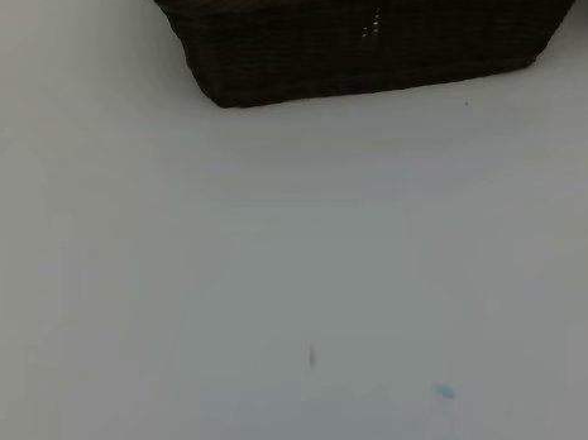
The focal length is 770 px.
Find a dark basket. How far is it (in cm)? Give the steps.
Location: (357, 53)
Endpoints: (185, 52), (540, 52)
Size in pixels = 540 - 185 = 355 px
True size ≈ 24.6 cm
Distance from the camera = focal length · true size / size in pixels = 770 · 24.6 / 355 = 53.4 cm
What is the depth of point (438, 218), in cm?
47.4
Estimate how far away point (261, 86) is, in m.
0.509
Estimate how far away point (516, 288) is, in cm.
44.3
